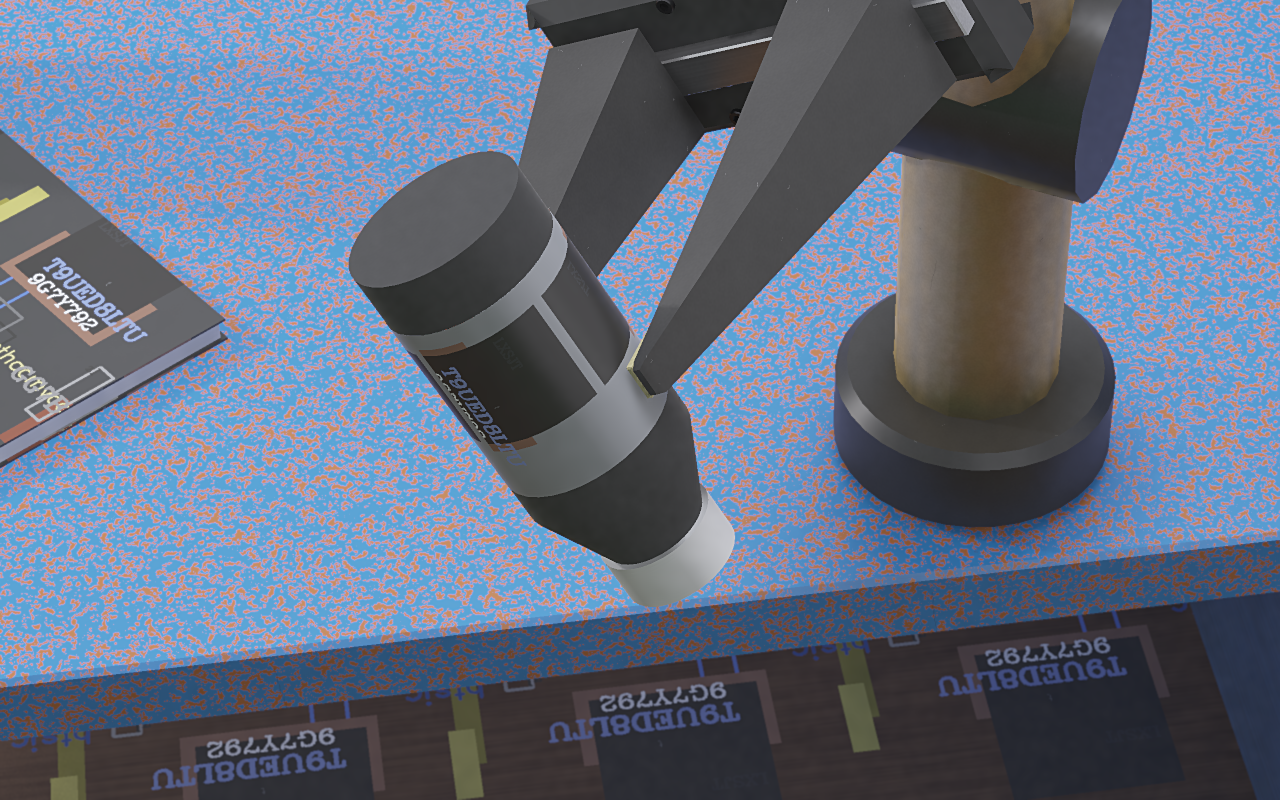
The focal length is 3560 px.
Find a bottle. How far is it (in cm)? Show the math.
Pixel: (542, 372)
Edges: (407, 184), (702, 585)
Size in pixels = √((702 − 407)² + (585 − 184)²) = 498 px
Real size ≈ 11.9 cm
Depth = focal length × real size ÷ size in pixels = 3560 × 11.9 ÷ 498 = 85.1 cm
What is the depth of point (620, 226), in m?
0.89
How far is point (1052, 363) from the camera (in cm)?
119.1
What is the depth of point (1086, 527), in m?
1.20
